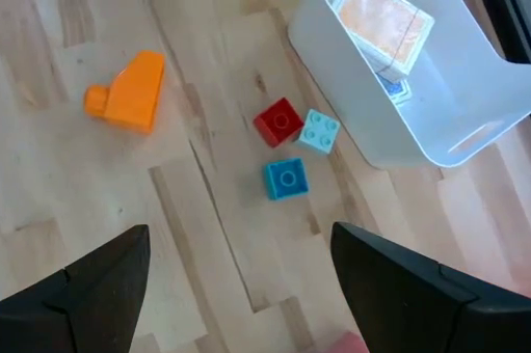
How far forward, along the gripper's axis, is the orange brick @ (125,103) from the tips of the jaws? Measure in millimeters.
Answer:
185 millimeters
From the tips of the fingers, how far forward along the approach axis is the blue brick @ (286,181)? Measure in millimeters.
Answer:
187 millimeters
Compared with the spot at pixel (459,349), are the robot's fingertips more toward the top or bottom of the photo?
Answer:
Top
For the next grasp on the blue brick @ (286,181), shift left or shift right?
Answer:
Right
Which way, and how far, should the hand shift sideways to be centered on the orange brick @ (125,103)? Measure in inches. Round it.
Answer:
3 inches left
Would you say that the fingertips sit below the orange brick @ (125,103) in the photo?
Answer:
Yes
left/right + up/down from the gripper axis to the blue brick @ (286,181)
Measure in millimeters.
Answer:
51 millimeters right, then 47 millimeters down
